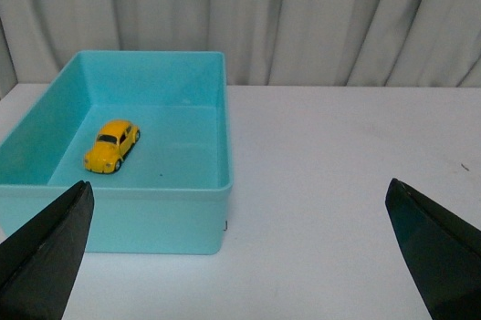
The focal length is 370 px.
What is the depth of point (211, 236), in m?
0.360
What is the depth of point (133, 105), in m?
0.625
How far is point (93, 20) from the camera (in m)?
0.599
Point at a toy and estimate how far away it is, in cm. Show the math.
Pixel: (112, 146)
Endpoints: (94, 173), (128, 121)
Apparent span = √((128 − 94)² + (173 − 121)²) = 62 px
Real span ≈ 8.2 cm
Distance from the camera = focal length × real span ÷ apparent span = 370 × 8.2 ÷ 62 = 48.9 cm
